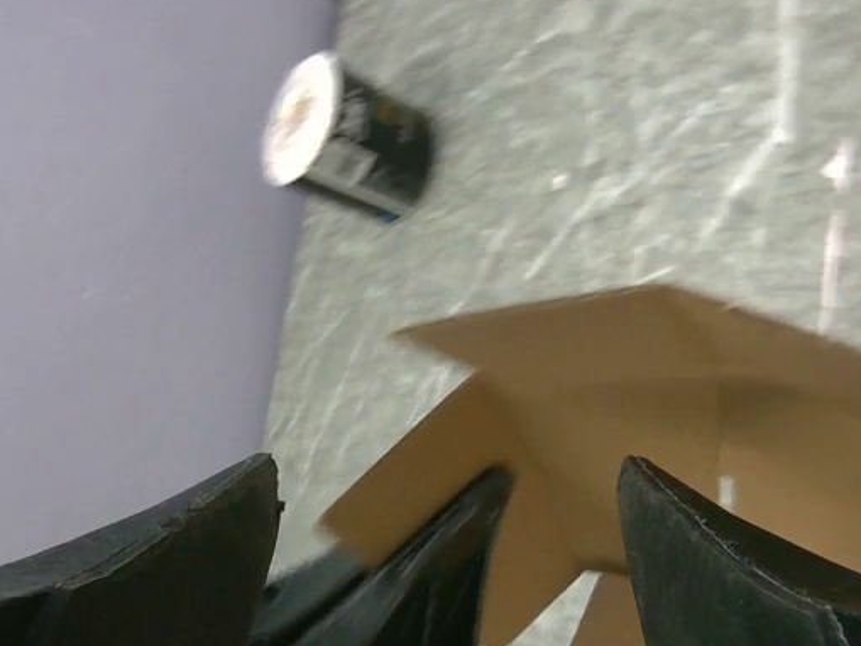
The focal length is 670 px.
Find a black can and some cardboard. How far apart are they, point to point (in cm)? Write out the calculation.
Black can: at (340, 139), depth: about 48.4 cm
Cardboard: at (553, 394), depth: about 19.5 cm
Difference in the image plane: about 22.0 cm
Depth difference = 48.4 - 19.5 = 28.9 cm
Straight-line distance = sqrt(difference in the image plane^2 + depth difference^2) = sqrt(22.0^2 + 28.9^2) = 36.3 cm
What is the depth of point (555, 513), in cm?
25.0
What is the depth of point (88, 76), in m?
0.566
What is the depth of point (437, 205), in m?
0.538
